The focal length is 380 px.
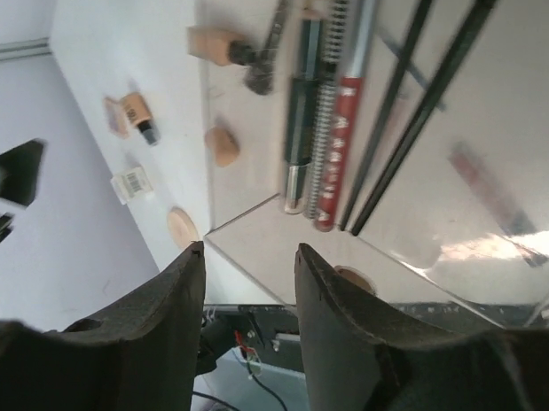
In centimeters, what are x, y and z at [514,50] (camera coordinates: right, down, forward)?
(15.9, -10.2, 25.9)

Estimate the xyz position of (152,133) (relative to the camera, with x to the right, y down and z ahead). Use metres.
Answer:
(-0.210, -0.123, 0.643)

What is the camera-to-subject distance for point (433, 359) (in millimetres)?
44

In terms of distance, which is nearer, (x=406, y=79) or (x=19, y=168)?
(x=406, y=79)

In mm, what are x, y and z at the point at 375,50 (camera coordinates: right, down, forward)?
(41, -63, 157)

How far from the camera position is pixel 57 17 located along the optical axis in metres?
0.78

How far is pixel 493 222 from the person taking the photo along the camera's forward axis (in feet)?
1.03

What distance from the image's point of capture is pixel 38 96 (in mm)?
898

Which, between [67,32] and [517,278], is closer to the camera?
[517,278]

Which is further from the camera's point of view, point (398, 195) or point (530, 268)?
point (398, 195)

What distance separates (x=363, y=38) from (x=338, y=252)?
0.33 meters

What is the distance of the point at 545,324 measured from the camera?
12.05 inches

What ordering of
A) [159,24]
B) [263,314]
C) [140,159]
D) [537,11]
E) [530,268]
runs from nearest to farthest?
[537,11]
[530,268]
[159,24]
[263,314]
[140,159]

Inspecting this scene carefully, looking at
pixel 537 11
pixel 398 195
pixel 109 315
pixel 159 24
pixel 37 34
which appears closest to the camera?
pixel 109 315

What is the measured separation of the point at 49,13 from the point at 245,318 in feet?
2.57

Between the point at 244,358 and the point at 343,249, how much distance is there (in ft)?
1.37

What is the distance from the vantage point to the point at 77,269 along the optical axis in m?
0.88

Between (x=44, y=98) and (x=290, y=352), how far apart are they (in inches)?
32.52

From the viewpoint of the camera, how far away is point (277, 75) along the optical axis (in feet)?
1.36

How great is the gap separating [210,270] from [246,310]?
4.12 inches

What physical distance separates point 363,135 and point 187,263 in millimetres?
109

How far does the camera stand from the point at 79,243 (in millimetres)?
889

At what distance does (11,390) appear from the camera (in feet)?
0.11
